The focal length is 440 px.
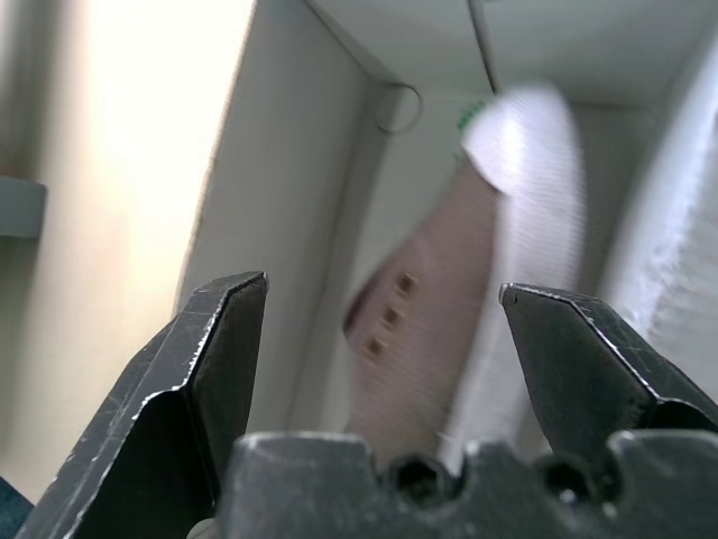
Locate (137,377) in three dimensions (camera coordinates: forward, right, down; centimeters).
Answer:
(6.1, -3.0, 1.5)

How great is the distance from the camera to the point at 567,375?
0.256 feet

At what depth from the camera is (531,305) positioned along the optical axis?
9.2 centimetres

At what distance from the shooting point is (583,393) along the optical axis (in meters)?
0.07

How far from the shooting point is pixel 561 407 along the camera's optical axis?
0.08 m

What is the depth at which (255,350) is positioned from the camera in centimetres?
8.9

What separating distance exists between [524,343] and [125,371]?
3.03 inches

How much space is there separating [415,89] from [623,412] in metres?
0.22

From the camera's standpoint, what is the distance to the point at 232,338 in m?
0.07

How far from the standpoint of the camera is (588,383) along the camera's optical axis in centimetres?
7.2

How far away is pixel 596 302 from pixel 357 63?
0.692 feet

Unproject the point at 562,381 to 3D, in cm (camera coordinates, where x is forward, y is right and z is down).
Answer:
(8.0, 3.8, 2.0)

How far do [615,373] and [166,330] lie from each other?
6.8 cm

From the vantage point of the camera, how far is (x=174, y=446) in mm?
60

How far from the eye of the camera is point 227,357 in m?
0.07

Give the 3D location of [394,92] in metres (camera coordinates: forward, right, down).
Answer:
(0.257, 0.023, -0.102)
